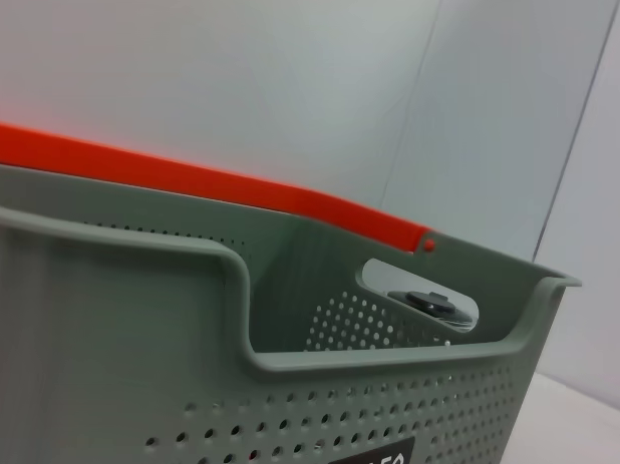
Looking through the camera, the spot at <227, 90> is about 455mm away.
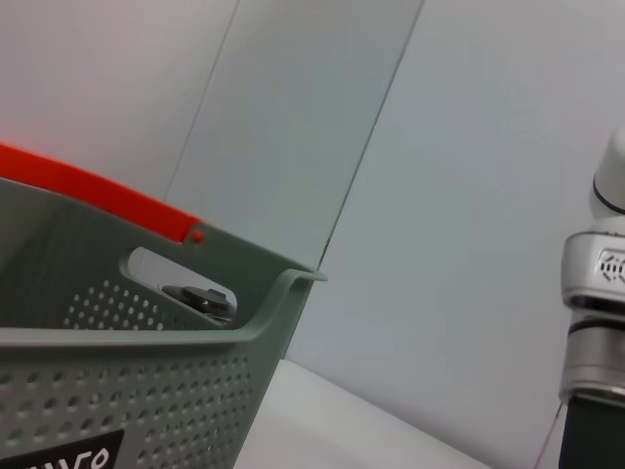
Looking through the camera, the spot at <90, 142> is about 492mm away.
